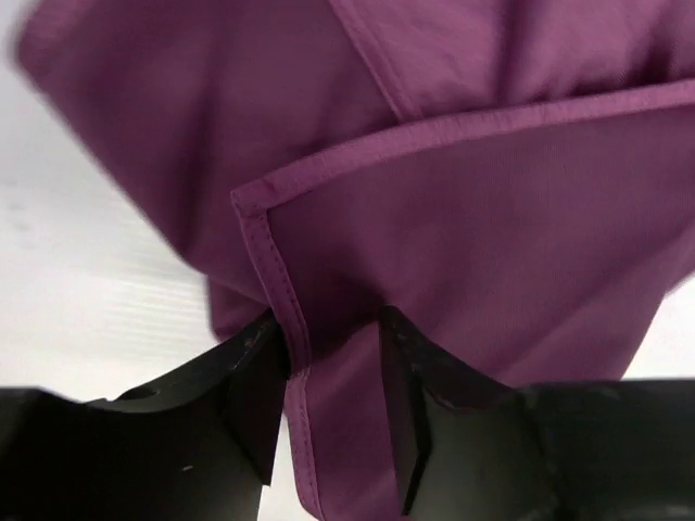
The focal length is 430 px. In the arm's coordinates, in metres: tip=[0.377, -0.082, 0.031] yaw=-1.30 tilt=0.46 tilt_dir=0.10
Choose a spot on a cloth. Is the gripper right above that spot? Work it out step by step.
Cloth: pixel (474, 165)
Spot straight below the gripper: (333, 312)
Offset right in the picture ≈ 0.046 m
Offset up in the picture ≈ 0.050 m
Picture right, in the arm's axes = (cos(yaw), sin(yaw)) = (cos(-1.30), sin(-1.30)) = (0.267, -0.964)
Picture up, in the arm's axes = (-sin(yaw), cos(yaw)) = (0.964, 0.267)
Move = offset right × picture right + offset up × picture up = 0.046 × (0.267, -0.964) + 0.050 × (0.964, 0.267) = (0.060, -0.031) m
Goal = tip + move = (0.377, -0.082) + (0.060, -0.031) = (0.437, -0.113) m
Distance to move = √(0.060² + (-0.031)²) = 0.068 m
Lined up (within 0.02 m)? 0.068 ≥ 0.02, so no
